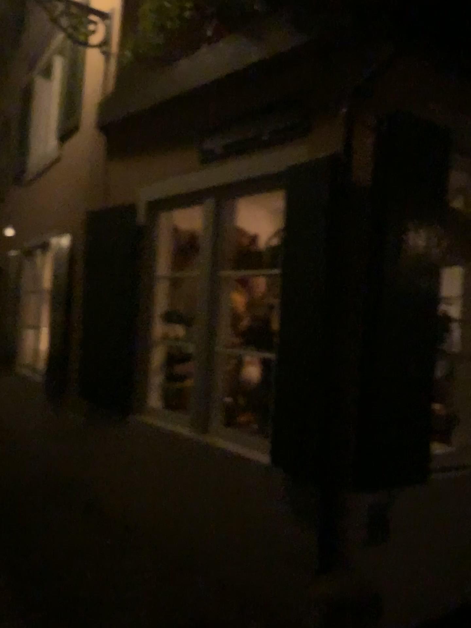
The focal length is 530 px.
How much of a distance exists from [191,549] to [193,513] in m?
0.22

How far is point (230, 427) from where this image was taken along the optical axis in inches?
133

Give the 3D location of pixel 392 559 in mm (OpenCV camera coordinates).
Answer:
(747, 1193, 2523)

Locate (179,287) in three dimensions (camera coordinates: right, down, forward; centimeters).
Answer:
(-44, -16, 420)

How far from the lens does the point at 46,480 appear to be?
471 cm

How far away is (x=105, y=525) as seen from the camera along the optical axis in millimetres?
3740

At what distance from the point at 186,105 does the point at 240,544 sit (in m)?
2.72

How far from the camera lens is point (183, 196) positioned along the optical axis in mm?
3564

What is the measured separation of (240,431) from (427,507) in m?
1.09

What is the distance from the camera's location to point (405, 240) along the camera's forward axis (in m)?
2.36

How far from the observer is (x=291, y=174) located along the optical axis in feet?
9.07

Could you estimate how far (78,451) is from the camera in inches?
176

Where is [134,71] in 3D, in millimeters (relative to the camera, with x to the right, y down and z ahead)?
(-749, -1773, 4008)

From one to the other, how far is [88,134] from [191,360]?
2.53 metres

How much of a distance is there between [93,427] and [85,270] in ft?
4.20

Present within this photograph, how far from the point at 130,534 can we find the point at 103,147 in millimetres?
3021

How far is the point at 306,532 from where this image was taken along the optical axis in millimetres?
2592

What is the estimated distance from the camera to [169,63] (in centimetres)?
355
